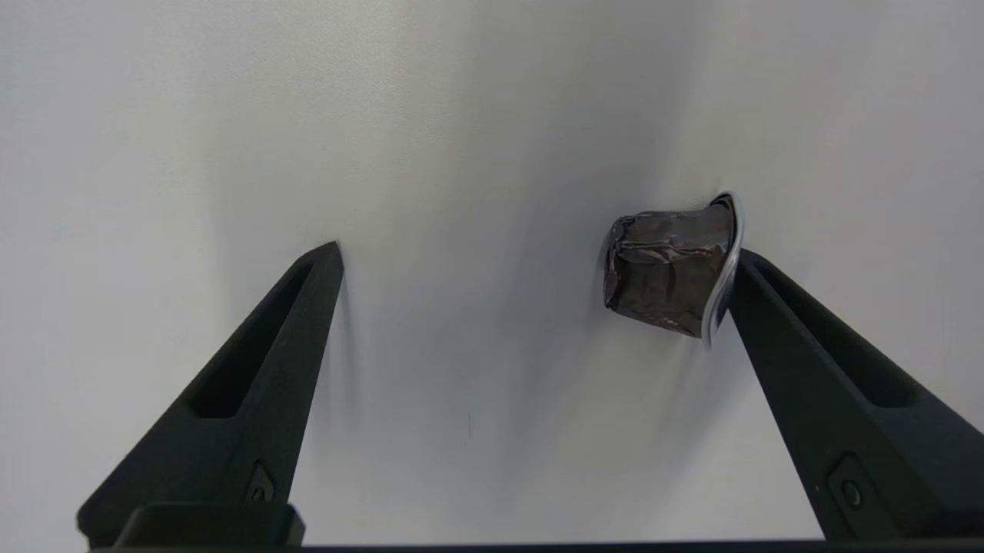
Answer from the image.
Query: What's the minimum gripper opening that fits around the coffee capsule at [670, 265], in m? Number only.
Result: 0.030
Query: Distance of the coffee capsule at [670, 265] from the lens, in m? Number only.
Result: 0.107
